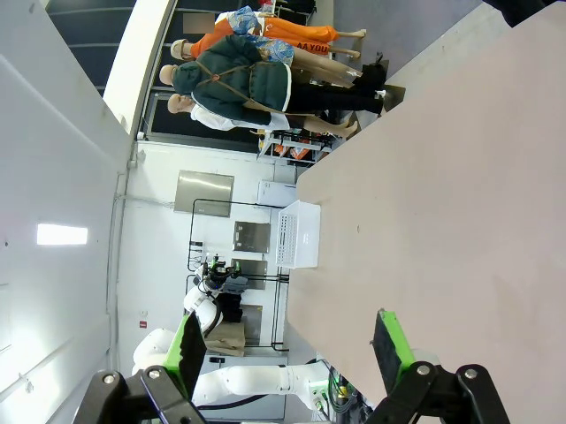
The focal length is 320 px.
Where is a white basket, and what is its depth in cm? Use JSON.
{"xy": [299, 233], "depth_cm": 97.0}
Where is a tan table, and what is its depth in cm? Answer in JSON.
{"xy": [442, 177], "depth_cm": 44.8}
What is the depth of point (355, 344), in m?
0.665
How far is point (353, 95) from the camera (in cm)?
211.2
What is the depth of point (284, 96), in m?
1.931
